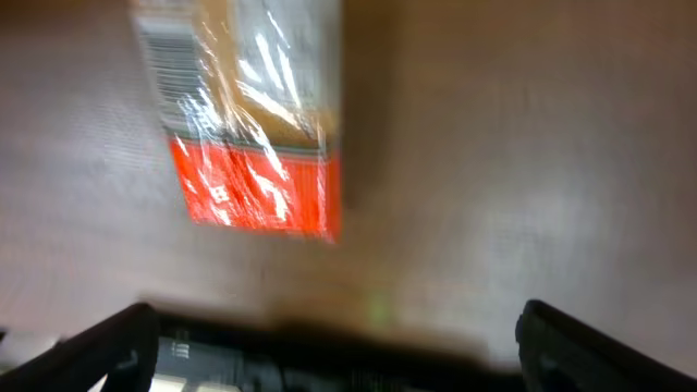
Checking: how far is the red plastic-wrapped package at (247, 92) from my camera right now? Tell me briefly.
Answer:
5 inches, roughly.
